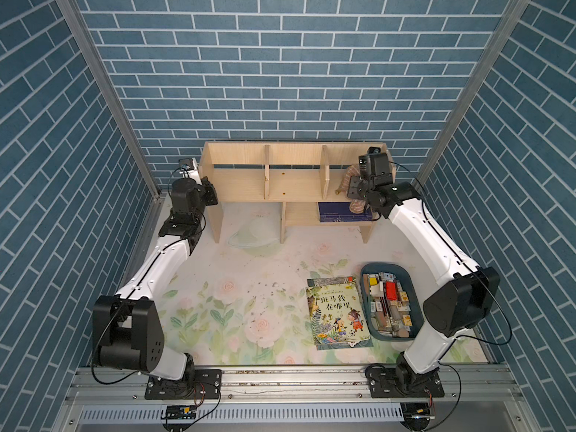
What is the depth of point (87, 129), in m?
0.81
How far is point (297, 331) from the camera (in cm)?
84.6
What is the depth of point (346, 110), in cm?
97.3
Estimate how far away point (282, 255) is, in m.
1.02
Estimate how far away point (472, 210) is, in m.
0.91
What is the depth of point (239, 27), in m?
0.78
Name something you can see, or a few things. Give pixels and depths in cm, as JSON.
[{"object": "illustrated children's picture book", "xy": [339, 322], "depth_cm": 85.0}, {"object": "teal storage tray", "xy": [394, 308], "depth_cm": 86.6}, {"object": "red item in tray", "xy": [391, 291], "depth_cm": 90.3}]
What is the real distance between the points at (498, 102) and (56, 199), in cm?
126.3
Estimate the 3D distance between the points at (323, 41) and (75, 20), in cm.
69.1
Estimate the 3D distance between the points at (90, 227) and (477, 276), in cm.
98.8
